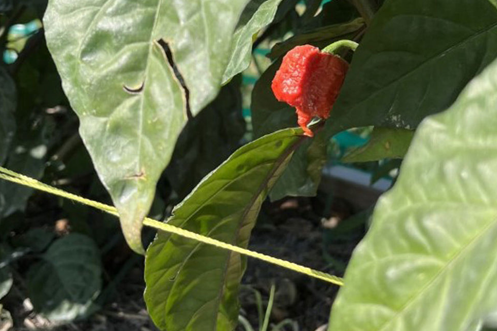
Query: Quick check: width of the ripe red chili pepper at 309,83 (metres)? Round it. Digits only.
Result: 0.03
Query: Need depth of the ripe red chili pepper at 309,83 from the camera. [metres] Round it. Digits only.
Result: 0.65
